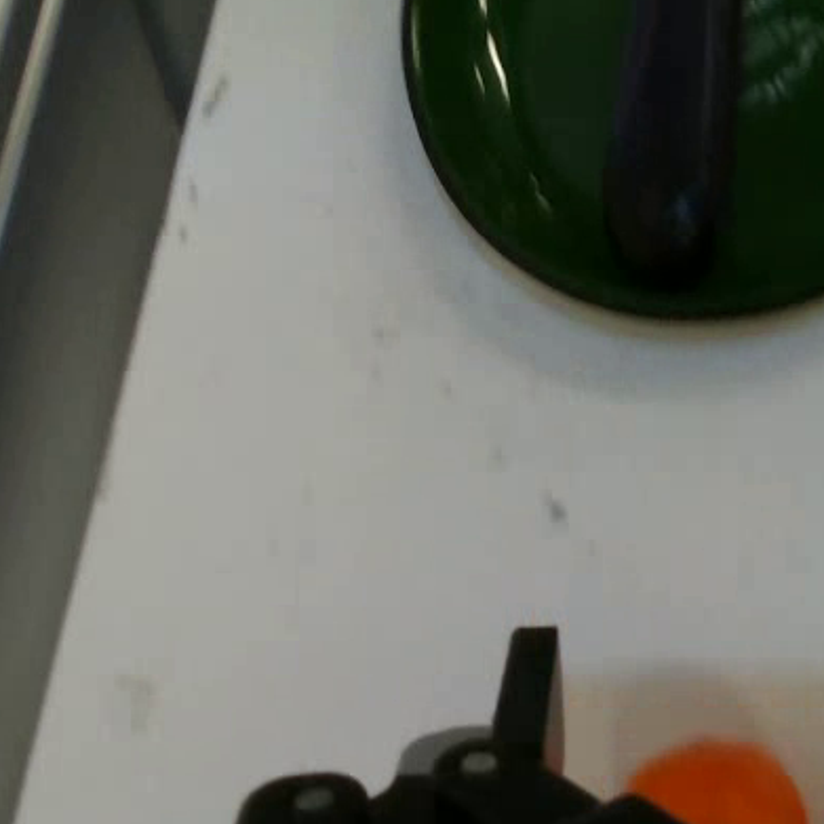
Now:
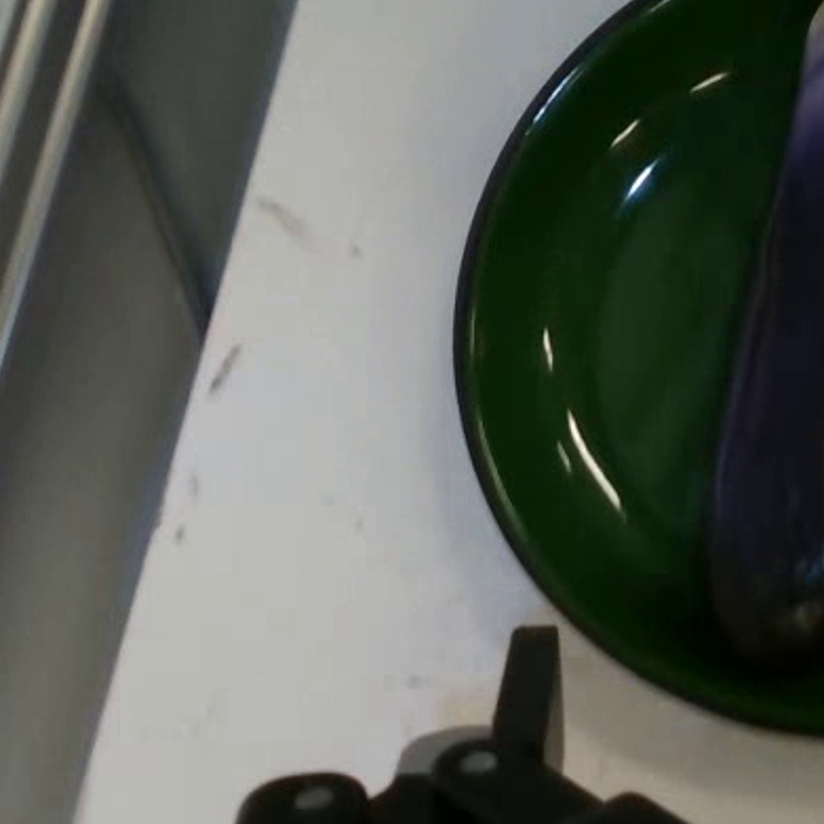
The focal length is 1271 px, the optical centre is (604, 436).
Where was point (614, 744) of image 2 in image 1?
[542, 370]
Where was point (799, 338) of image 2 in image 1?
[677, 7]
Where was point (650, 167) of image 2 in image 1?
out of view
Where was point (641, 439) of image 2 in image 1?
[560, 123]
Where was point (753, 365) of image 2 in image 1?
[641, 32]
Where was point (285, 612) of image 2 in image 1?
[271, 288]
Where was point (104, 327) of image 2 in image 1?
[109, 150]
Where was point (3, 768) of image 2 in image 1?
[31, 531]
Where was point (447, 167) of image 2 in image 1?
out of view
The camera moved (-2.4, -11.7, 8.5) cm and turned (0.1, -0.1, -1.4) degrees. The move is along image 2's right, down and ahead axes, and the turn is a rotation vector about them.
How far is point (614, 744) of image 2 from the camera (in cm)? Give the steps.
Match in image 1: (542, 370)
Lens distortion: small
Corrected for the turn = (542, 370) rotated by (-0.1, 0.1, 1.4) degrees = (546, 371)
Disparity in y = 371 - 744 = -373 px
Pixels from centre = 371 - 436 = -65 px
Depth = (focal length · move down - pixels from centre · move ahead) / disparity = (1271 · (-11.7) - (-65) · 8.5) / (-373) = (-14870.7 - (-552.5)) / (-373) = -14318.2 / (-373) = 38.4 cm
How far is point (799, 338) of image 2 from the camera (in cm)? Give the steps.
Match in image 1: (677, 7)
Lens distortion: small
Corrected for the turn = (677, 7) rotated by (-0.1, 0.1, 1.4) degrees = (690, 11)
Disparity in y = 11 - 338 = -327 px
Pixels from centre = 11 - 436 = -425 px
Depth = (focal length · move down - pixels from centre · move ahead) / disparity = (1271 · (-11.7) - (-425) · 8.5) / (-327) = (-14870.7 - (-3612.5)) / (-327) = -11258.2 / (-327) = 34.4 cm
